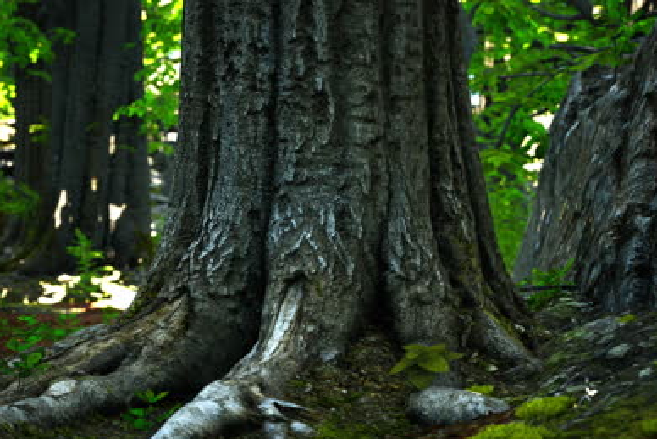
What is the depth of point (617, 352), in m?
3.451
